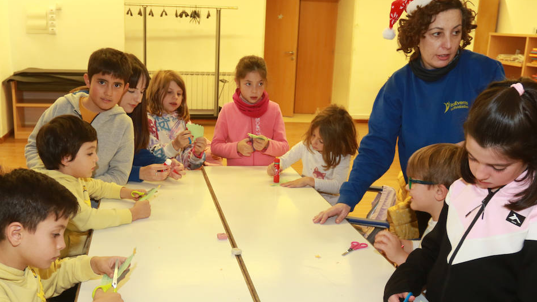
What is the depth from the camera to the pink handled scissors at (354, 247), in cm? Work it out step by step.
Opposite edges: (341, 254), (367, 245)
Actual size across the line of sight: about 9.5 cm
Size in the image = sqrt((367 - 341)^2 + (254 - 245)^2) = 28 px
Focal length: about 560 px
Distance from the camera = focal length * actual size / size in the image = 560 * 9.5 / 28 = 190.0 cm
